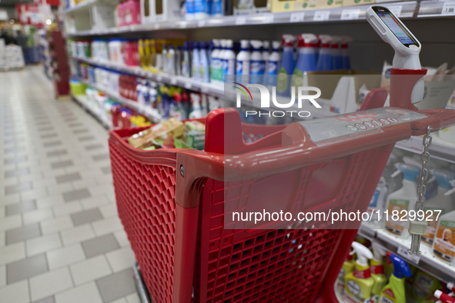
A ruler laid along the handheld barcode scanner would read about 19.0 centimeters.
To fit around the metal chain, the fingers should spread 1.3 centimeters.
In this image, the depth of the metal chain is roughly 68.7 centimeters.
